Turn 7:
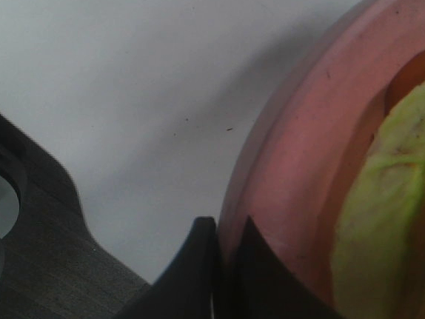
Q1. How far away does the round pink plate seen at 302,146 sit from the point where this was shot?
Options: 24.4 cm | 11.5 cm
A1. 11.5 cm

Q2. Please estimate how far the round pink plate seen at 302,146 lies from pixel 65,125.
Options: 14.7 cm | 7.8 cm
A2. 14.7 cm

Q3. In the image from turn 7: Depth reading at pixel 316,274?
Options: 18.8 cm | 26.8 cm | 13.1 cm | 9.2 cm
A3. 13.1 cm

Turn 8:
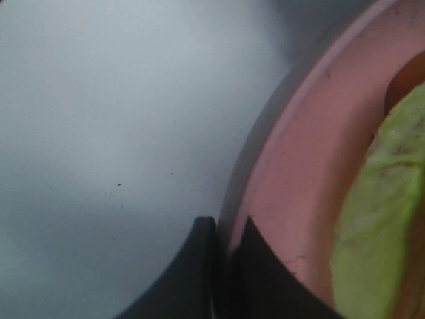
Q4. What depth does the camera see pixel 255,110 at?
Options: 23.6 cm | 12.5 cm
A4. 23.6 cm

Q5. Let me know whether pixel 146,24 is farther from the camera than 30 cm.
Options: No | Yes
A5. No

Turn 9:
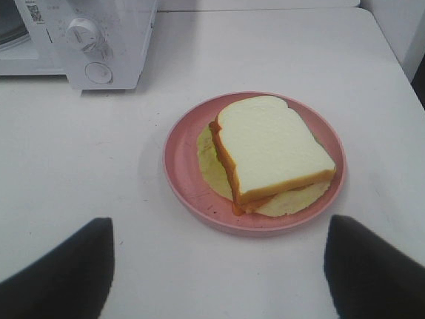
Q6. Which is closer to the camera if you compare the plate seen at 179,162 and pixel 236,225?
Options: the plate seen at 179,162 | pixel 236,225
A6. pixel 236,225

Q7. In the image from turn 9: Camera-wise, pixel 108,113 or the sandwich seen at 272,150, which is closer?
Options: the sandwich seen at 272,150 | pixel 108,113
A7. the sandwich seen at 272,150

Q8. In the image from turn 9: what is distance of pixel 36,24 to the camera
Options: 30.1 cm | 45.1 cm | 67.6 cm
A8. 45.1 cm

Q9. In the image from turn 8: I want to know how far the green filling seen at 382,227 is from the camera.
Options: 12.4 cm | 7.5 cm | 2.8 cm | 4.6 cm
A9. 12.4 cm

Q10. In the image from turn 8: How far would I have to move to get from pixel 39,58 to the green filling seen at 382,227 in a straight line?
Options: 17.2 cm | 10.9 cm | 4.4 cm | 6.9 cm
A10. 17.2 cm

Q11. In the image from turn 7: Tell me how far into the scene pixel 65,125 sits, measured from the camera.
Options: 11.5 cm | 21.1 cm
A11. 21.1 cm

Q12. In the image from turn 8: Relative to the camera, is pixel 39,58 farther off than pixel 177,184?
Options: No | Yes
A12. No

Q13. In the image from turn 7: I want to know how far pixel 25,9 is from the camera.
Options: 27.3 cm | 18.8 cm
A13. 18.8 cm

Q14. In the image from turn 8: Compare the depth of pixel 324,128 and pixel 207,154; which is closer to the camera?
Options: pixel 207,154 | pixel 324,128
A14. pixel 324,128

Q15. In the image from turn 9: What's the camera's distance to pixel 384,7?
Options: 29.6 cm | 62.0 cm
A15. 62.0 cm

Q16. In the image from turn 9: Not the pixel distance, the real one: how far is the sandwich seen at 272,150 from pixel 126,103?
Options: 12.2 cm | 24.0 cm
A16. 24.0 cm

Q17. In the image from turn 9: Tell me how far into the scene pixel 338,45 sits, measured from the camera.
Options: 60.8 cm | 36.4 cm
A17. 60.8 cm

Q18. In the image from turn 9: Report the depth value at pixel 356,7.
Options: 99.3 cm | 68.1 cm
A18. 68.1 cm

